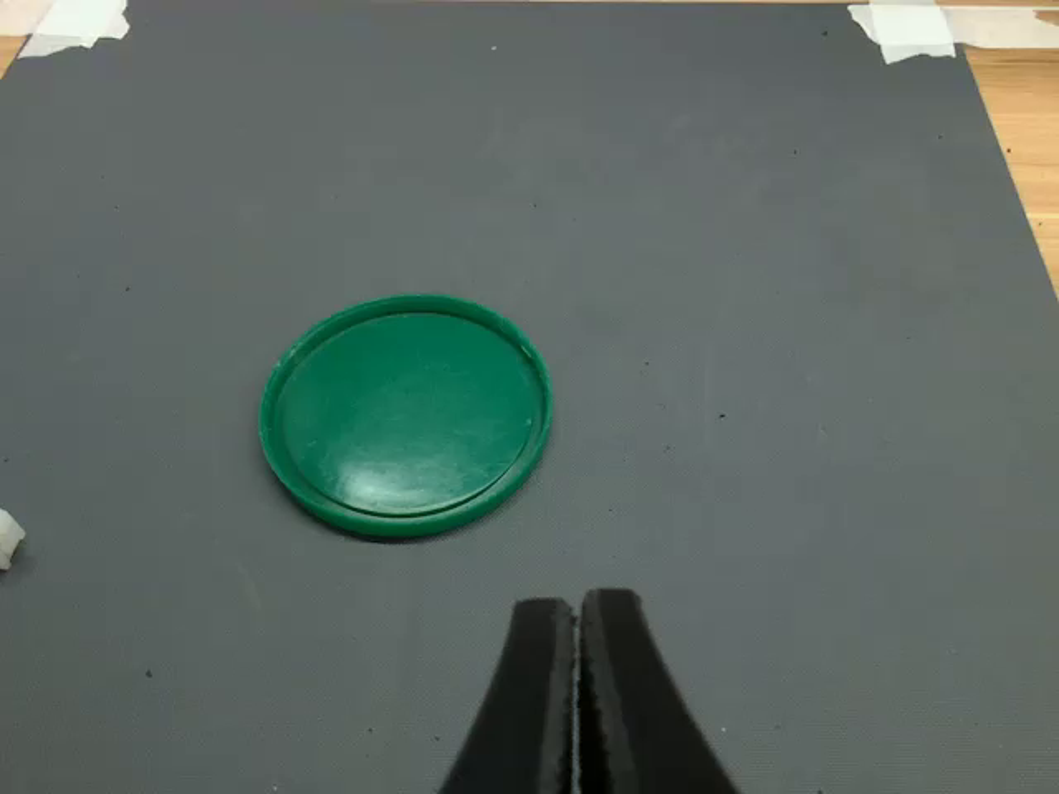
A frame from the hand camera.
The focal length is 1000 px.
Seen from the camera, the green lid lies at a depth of 30 centimetres.
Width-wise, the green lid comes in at 9 centimetres.
